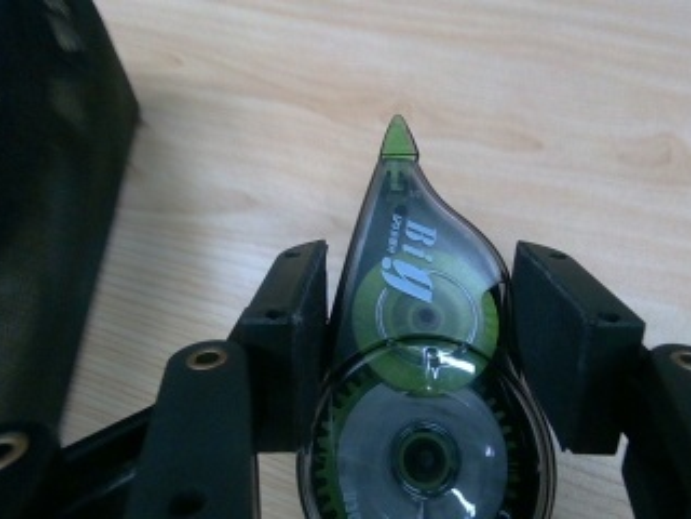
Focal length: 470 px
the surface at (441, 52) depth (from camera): 208 millimeters
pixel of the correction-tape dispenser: (417, 357)
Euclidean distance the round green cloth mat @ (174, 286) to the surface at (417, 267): Round green cloth mat not visible
